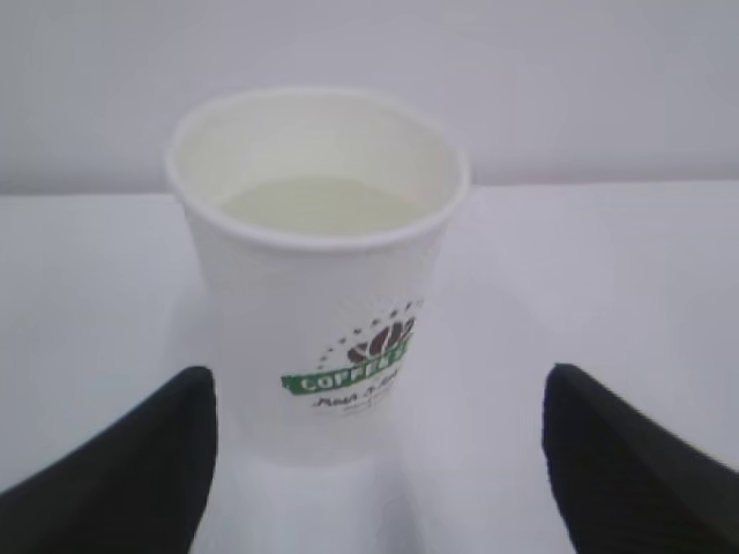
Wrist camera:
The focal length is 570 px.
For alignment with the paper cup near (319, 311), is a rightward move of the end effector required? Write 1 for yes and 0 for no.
0
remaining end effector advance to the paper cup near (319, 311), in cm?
3.2 centimeters
